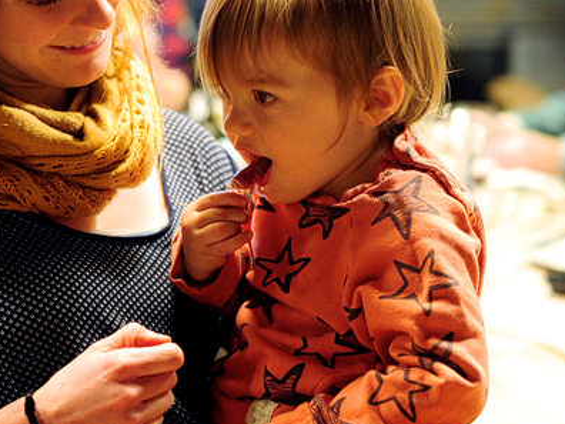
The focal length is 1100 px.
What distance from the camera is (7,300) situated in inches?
40.5

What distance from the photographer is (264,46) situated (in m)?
0.98

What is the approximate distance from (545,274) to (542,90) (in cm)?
483

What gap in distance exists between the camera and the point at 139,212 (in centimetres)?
118

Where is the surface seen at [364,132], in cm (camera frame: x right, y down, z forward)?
(8, -8, 104)

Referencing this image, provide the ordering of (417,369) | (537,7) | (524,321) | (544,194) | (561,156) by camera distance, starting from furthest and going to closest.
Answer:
(537,7) > (561,156) > (544,194) > (524,321) > (417,369)

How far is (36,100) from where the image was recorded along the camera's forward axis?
3.57 ft

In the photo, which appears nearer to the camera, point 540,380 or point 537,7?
point 540,380

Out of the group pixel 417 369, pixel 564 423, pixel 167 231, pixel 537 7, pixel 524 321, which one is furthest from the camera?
pixel 537 7

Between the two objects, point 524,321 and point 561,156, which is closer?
point 524,321

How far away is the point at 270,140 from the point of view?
1.02 metres

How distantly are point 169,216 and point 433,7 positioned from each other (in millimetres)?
374

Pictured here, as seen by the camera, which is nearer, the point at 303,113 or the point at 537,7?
the point at 303,113

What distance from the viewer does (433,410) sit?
3.03ft

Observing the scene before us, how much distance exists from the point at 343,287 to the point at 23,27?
38 centimetres

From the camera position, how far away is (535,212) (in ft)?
7.97

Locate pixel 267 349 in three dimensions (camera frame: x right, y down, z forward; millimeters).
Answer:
(-15, 132, 1076)

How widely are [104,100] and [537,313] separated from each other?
0.97m

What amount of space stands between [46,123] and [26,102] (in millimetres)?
59

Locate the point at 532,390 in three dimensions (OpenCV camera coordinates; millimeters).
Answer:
(335, 239, 1541)

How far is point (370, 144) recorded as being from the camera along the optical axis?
106 cm

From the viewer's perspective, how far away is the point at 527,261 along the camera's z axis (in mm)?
2125

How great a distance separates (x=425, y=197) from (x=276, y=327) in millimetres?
200
